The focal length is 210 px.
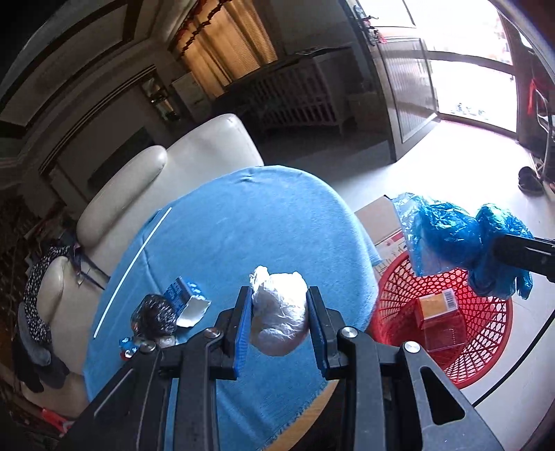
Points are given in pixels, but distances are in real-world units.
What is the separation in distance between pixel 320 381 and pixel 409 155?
160.8 centimetres

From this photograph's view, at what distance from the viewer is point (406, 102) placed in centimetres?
107.5

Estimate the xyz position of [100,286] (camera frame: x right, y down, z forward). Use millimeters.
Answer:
(-770, 209, 672)

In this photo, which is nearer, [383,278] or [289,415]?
[289,415]

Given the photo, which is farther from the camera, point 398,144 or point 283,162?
point 283,162

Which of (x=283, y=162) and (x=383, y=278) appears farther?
(x=283, y=162)

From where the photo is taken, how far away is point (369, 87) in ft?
4.827

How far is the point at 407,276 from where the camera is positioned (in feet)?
1.037

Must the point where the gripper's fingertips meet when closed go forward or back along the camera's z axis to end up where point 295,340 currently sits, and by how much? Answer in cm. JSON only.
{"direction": "back", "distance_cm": 2.8}

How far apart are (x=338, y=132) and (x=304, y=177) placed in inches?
71.07

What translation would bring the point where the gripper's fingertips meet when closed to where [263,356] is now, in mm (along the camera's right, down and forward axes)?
(-18, 118, 113)

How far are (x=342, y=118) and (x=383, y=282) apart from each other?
1789 millimetres

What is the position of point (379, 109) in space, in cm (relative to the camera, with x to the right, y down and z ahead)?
(85.3, -106.8, 139.3)

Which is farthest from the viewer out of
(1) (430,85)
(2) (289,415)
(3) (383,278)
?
(1) (430,85)

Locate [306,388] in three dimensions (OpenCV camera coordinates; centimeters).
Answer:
(3.2, 16.9, 19.5)

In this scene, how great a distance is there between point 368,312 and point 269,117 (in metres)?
2.483

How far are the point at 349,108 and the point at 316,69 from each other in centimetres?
50.5

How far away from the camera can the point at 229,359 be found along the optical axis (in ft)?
0.222

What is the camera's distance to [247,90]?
6.615 feet

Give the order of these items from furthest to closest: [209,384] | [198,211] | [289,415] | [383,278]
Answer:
[198,211] > [383,278] > [289,415] > [209,384]

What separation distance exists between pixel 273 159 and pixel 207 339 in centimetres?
219.4

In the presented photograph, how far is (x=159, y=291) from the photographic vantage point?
433 millimetres

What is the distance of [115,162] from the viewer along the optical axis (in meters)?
3.168

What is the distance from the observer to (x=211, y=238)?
1.555ft

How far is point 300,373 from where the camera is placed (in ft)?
0.691

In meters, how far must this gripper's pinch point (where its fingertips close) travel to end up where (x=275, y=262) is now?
0.212

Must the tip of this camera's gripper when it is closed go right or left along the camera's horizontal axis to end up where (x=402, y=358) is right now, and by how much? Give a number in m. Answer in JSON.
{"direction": "right", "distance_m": 0.047}
